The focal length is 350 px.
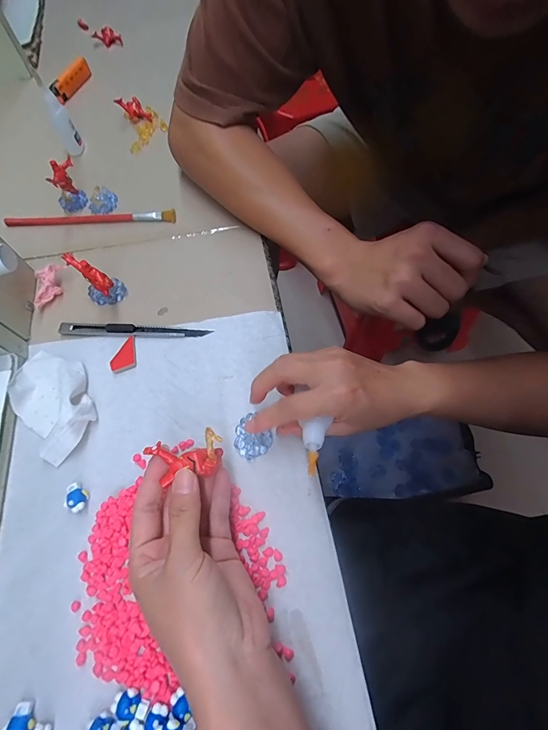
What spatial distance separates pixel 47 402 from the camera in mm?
312

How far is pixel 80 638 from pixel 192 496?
0.139 meters

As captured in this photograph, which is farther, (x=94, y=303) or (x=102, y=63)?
(x=102, y=63)

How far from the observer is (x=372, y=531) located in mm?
353

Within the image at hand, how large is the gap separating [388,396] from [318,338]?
2.904ft

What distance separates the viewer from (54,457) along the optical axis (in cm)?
28.7

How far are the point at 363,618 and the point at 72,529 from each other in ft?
0.865

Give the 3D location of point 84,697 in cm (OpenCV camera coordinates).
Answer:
(-12.3, 21.6, 22.7)

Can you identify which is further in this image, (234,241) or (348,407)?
(234,241)

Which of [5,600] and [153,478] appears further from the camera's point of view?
[5,600]

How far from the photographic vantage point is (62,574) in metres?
0.257

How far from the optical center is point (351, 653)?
0.758 ft

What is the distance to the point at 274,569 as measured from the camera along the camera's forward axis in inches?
9.91

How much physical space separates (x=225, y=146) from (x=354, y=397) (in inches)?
11.14

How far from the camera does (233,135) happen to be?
347 mm

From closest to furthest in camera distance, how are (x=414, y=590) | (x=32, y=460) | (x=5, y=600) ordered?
(x=5, y=600), (x=32, y=460), (x=414, y=590)

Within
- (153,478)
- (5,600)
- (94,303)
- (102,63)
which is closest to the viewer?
(153,478)

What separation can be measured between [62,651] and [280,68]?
1.709 ft

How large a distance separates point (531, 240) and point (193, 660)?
66.1 centimetres

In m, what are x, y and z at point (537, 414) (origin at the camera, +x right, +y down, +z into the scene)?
(0.223, 0.042, 0.296)

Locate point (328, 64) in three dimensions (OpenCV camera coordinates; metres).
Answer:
(0.057, -0.315, 0.365)

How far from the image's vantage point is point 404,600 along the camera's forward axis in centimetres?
32.1

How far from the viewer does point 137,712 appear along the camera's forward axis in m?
0.218
